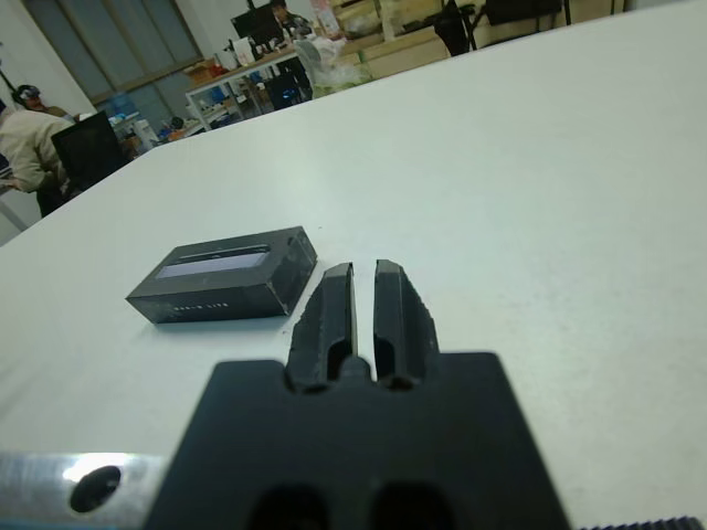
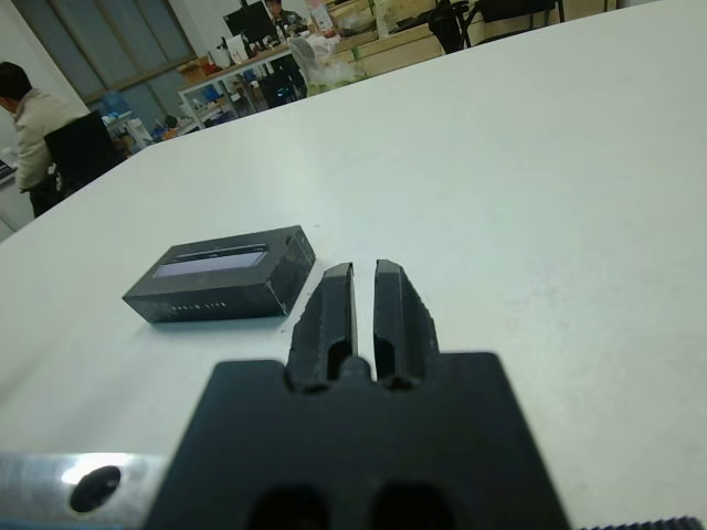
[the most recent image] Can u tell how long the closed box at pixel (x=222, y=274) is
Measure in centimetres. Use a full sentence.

Along its longest axis, the closed box at pixel (x=222, y=274) measures 12.2 cm.

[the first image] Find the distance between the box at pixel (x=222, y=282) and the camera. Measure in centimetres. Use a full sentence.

The camera is separated from the box at pixel (x=222, y=282) by 18.7 cm.

